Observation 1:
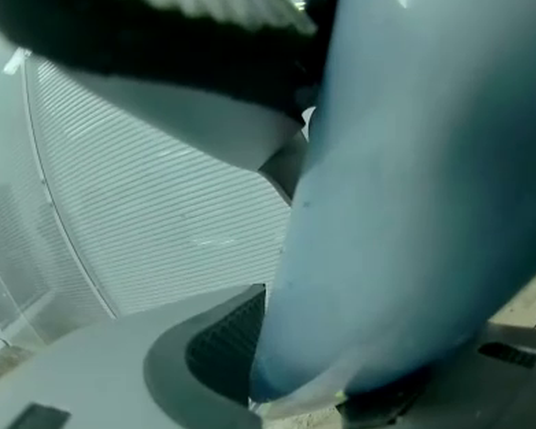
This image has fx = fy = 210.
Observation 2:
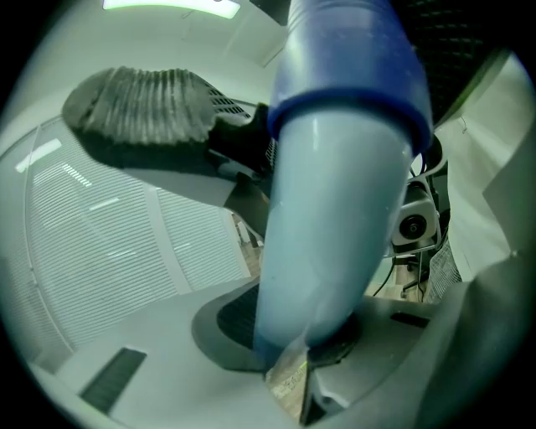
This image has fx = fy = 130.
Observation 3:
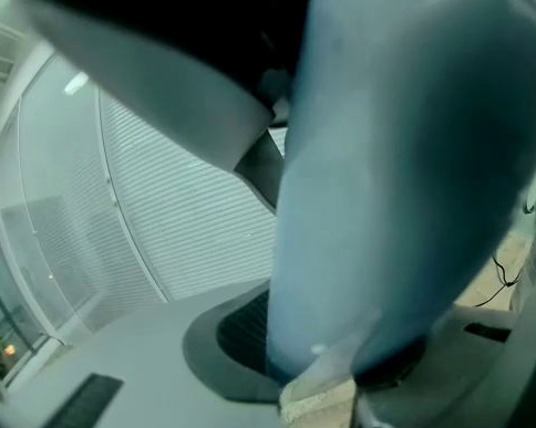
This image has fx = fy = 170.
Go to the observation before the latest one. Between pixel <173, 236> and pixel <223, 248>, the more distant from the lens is pixel <223, 248>.
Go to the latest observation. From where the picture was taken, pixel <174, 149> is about 25.9 inches away.
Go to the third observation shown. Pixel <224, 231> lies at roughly 29.6 inches from the camera.
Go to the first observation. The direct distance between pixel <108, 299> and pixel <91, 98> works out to 39.8 inches.
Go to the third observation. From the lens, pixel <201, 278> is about 32.4 inches away.
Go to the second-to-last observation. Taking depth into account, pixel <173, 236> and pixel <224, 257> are 16.1 inches apart.
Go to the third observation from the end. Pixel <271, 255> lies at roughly 33.9 inches from the camera.
